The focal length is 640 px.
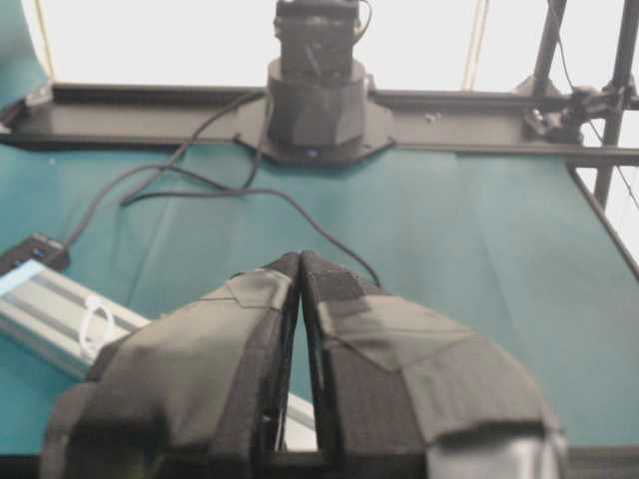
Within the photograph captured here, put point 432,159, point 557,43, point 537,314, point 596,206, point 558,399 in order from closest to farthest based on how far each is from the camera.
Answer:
point 558,399 → point 537,314 → point 596,206 → point 432,159 → point 557,43

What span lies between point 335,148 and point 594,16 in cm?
44.1

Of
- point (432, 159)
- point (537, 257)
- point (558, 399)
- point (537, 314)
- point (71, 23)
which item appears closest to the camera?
point (558, 399)

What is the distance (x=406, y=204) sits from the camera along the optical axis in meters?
0.70

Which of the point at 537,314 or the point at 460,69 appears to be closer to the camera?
the point at 537,314

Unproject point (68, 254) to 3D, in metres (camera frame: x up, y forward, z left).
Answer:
(-0.020, 0.602, 0.227)

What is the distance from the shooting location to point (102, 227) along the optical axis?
25.64 inches

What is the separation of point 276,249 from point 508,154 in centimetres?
34.9

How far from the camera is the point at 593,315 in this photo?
56.0 cm

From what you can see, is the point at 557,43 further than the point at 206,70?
No

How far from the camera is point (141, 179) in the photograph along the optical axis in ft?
2.39

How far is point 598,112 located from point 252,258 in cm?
51.6

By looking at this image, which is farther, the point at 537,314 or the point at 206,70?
the point at 206,70

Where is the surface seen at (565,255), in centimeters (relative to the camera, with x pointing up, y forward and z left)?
(-2.1, 62.9, -25.5)

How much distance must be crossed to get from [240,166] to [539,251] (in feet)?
1.14

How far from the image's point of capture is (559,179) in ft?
2.46

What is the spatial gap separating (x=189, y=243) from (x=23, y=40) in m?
0.47

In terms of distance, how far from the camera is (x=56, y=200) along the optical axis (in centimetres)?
69.0

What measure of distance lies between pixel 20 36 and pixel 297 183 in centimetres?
46.3

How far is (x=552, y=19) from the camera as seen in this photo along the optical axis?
861 millimetres

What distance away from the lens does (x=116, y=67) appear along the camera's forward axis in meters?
1.37

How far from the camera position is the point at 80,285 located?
1.750 feet

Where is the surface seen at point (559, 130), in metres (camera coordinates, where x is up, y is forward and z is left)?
(0.139, 0.846, -0.335)
